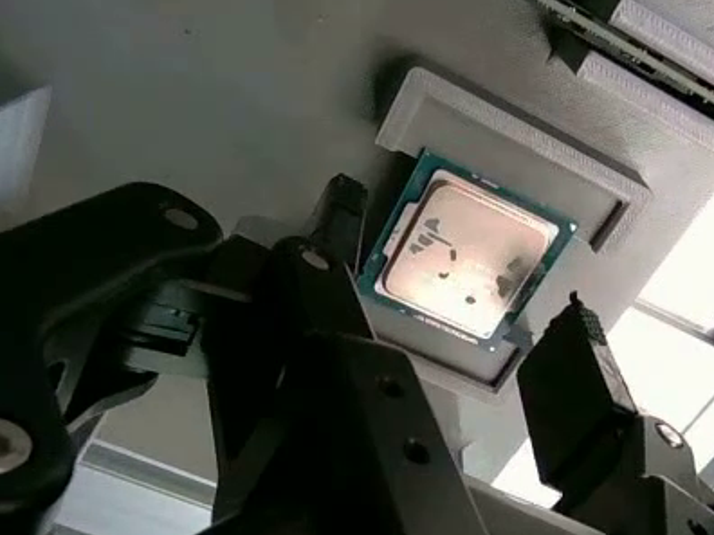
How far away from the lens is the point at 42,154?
0.170m

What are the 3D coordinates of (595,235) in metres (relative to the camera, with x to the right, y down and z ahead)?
(0.053, -0.007, 0.156)

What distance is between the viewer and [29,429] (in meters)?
0.067

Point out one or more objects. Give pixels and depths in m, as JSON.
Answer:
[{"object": "cpu", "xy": [464, 251], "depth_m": 0.155}, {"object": "grey holder block", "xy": [541, 157], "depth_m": 0.149}]

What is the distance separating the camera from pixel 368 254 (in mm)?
171

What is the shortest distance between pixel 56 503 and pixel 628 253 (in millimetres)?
139

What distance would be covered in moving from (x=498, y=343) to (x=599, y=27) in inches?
2.92

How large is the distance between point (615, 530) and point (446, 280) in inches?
2.96

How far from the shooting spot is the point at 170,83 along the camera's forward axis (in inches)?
6.29

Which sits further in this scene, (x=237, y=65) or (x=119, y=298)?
(x=237, y=65)

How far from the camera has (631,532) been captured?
89mm

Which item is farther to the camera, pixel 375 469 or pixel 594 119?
pixel 594 119

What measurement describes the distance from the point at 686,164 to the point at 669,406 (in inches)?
2.93

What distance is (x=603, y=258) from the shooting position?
0.167 meters

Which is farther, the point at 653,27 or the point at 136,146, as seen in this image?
the point at 136,146

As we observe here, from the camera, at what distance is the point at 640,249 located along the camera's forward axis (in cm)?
16.5

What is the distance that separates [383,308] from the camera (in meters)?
0.169

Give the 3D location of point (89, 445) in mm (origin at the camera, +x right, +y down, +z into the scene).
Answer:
(-79, 53, 215)
